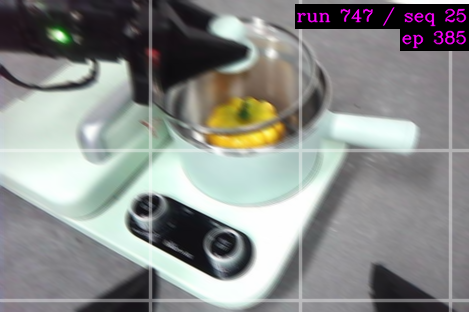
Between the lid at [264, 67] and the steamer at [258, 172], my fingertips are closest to the steamer.
